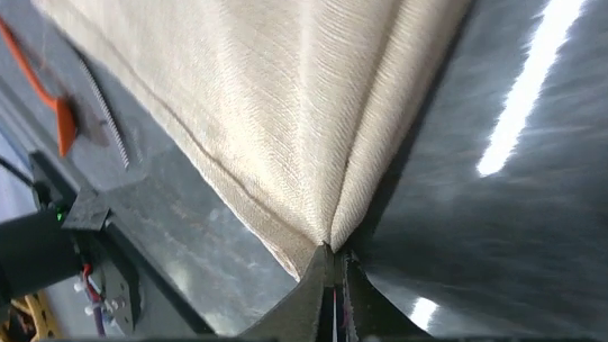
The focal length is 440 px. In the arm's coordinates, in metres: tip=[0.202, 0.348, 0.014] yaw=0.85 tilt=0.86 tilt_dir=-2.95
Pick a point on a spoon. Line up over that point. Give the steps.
Spoon: at (65, 124)
Spot straight below the gripper: (347, 251)
Gap right in the picture ≈ -0.254 m
Gap up in the picture ≈ 0.009 m
Picture right, in the arm's axes = (cos(yaw), sin(yaw)) = (cos(0.85), sin(0.85)) = (0.660, 0.751)
Picture up, in the arm's axes = (-sin(yaw), cos(yaw)) = (-0.751, 0.660)
Move = gap right · picture right + gap up · picture up = -0.254 · (0.660, 0.751) + 0.009 · (-0.751, 0.660) = (-0.174, -0.185) m
Goal = tip + move = (0.202, 0.348) + (-0.174, -0.185) = (0.028, 0.163) m
Distance to move = √((-0.174)² + (-0.185)²) = 0.254 m
Lined up already (within 0.02 m)? 0.254 ≥ 0.02, so no
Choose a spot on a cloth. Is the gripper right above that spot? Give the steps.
Cloth: at (266, 71)
Spot straight below the gripper: (347, 251)
Gap right in the picture ≈ -0.034 m
Gap up in the picture ≈ 0.058 m
Picture right, in the arm's axes = (cos(yaw), sin(yaw)) = (cos(0.85), sin(0.85)) = (0.660, 0.751)
Picture up, in the arm's axes = (-sin(yaw), cos(yaw)) = (-0.751, 0.660)
Move = gap right · picture right + gap up · picture up = -0.034 · (0.660, 0.751) + 0.058 · (-0.751, 0.660) = (-0.066, 0.013) m
Goal = tip + move = (0.202, 0.348) + (-0.066, 0.013) = (0.136, 0.361) m
Distance to move = √((-0.066)² + 0.013²) = 0.067 m
Lined up (within 0.02 m)? 0.067 ≥ 0.02, so no
